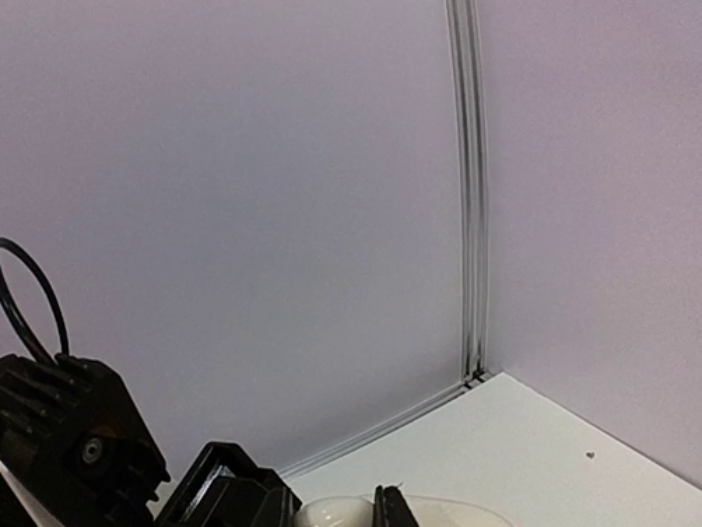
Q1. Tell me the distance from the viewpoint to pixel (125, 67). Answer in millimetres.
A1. 434 millimetres

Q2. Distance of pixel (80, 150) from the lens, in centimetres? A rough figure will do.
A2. 43 centimetres

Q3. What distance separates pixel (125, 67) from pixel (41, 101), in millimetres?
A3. 96 millimetres

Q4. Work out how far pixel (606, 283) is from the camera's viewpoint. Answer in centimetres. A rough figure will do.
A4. 57 centimetres

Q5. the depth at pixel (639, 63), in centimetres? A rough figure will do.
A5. 44 centimetres

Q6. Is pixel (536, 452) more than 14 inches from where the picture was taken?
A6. yes

